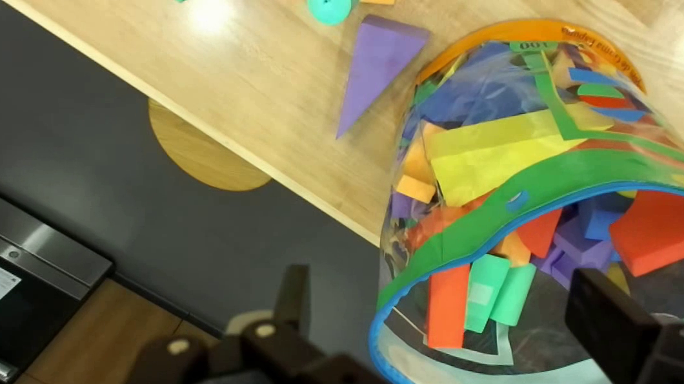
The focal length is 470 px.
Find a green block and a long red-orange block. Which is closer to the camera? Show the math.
Green block: at (506, 313), depth ≈ 53.2 cm
Long red-orange block: at (448, 281), depth ≈ 47.3 cm
Compare the depths: 47.3 < 53.2
Closer to the camera: long red-orange block
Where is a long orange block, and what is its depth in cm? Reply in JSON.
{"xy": [535, 232], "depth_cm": 46.4}
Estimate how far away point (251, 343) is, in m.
0.11
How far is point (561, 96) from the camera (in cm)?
38.8
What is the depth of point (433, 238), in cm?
38.5
